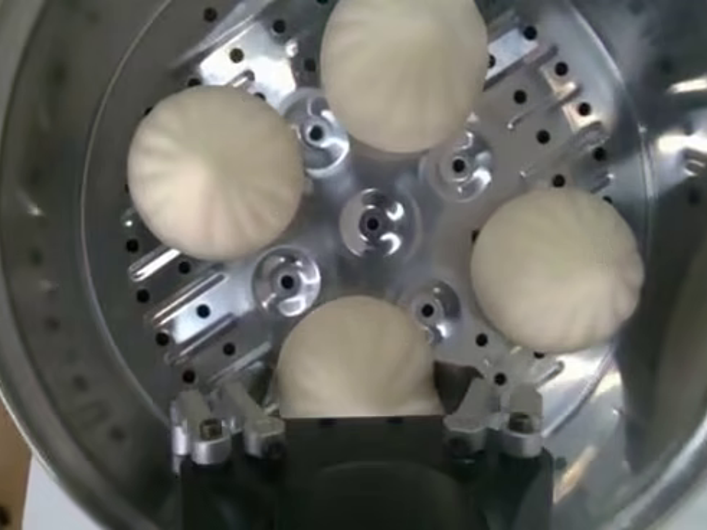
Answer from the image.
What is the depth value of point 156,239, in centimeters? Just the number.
23
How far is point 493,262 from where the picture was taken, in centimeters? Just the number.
21
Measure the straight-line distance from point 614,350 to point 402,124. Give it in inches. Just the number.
6
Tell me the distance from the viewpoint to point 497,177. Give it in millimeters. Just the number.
236
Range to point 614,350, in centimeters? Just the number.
23
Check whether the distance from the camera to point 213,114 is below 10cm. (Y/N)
N
